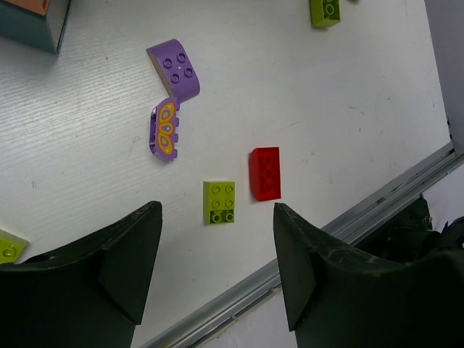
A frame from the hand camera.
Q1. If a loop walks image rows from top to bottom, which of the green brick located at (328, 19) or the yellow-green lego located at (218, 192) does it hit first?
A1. The green brick.

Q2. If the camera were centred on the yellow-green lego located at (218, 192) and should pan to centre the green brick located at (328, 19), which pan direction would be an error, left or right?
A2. Left.

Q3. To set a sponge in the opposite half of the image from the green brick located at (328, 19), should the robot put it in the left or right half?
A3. Left.

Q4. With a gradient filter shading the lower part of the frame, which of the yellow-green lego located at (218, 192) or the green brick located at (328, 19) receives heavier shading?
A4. The yellow-green lego.

